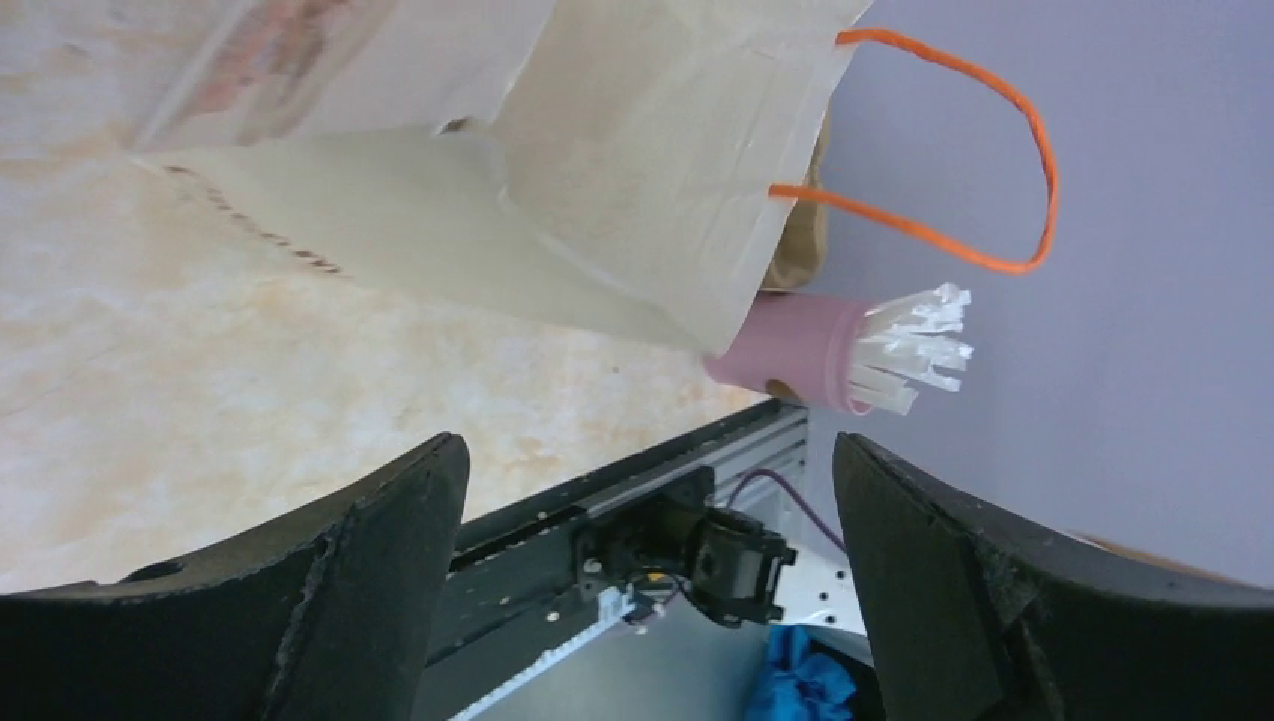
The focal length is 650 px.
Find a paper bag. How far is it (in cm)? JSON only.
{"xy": [582, 214], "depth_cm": 29.2}
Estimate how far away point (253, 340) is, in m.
0.349
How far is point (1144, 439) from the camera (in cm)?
62.5
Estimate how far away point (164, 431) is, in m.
0.325
